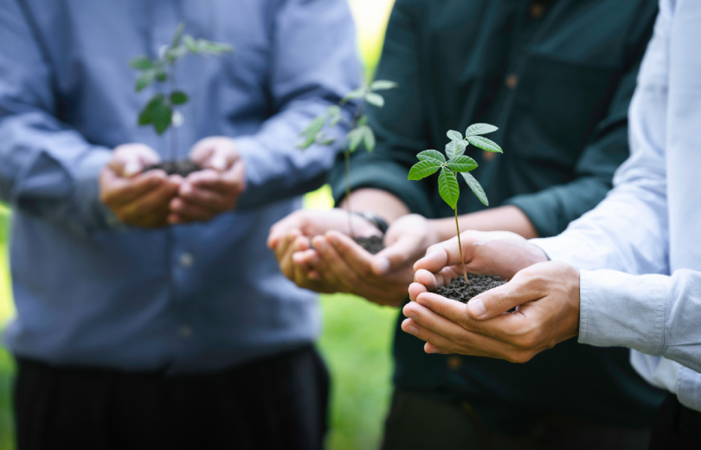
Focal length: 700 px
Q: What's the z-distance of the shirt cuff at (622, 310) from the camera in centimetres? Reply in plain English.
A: 67.6 centimetres or so.
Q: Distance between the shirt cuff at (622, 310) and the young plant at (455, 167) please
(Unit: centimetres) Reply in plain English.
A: It comes to 21.2 centimetres.
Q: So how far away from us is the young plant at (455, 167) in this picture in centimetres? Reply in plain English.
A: Maybe 69.1 centimetres.
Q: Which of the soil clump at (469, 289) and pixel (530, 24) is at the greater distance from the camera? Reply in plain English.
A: That's pixel (530, 24).
